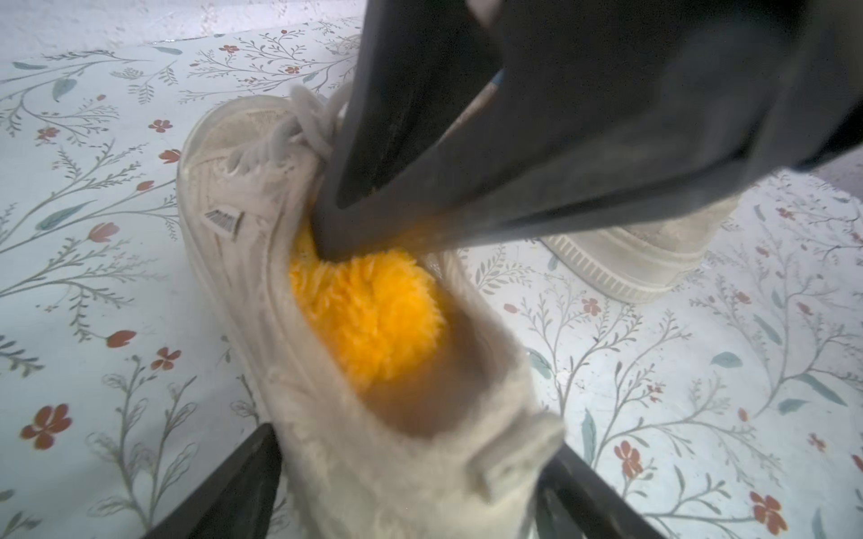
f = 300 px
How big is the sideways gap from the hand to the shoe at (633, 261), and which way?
My estimate is 5.6 in right.
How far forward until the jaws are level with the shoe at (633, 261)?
Close to 4.3 in.
